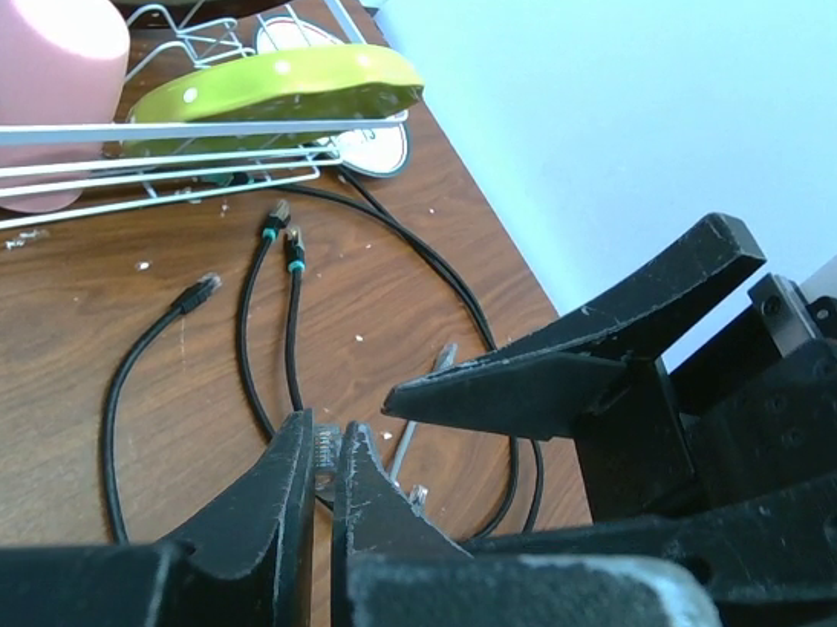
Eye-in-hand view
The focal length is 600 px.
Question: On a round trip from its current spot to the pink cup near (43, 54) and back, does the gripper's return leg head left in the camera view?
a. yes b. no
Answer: b

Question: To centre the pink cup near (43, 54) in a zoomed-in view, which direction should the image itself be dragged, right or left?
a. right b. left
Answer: a

